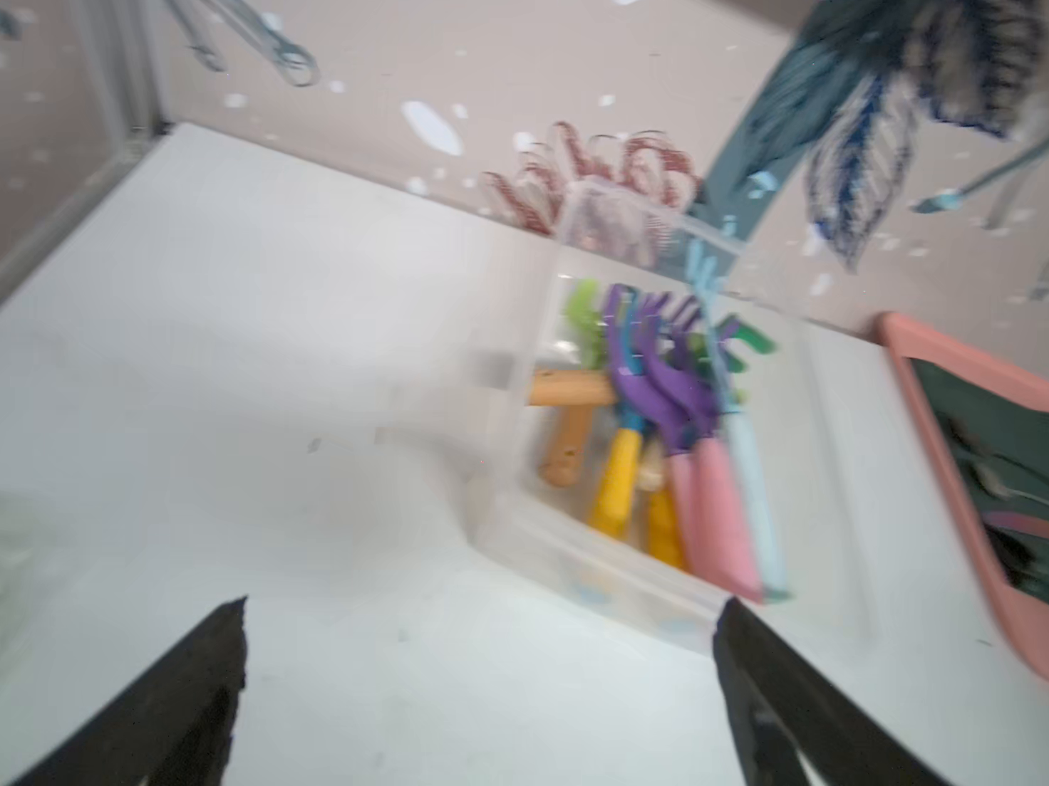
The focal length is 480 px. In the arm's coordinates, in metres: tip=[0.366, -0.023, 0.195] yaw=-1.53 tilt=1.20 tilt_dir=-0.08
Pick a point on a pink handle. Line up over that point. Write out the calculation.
Pink handle: at (725, 564)
Where the gripper would land: (369, 721)
Offset right in the picture: about 0.172 m
Offset up in the picture: about 0.062 m
Picture right, in the arm's axes = (cos(yaw), sin(yaw)) = (cos(-1.53), sin(-1.53)) = (0.041, -0.999)
Picture up, in the arm's axes = (-sin(yaw), cos(yaw)) = (0.999, 0.041)
Move = offset right * picture right + offset up * picture up = 0.172 * (0.041, -0.999) + 0.062 * (0.999, 0.041) = (0.069, -0.169) m
Goal = tip + move = (0.366, -0.023) + (0.069, -0.169) = (0.435, -0.192) m
Length of the move = sqrt(0.069^2 + (-0.169)^2) = 0.183 m
Already lined up (within 0.02 m)? 0.183 >= 0.02, so no
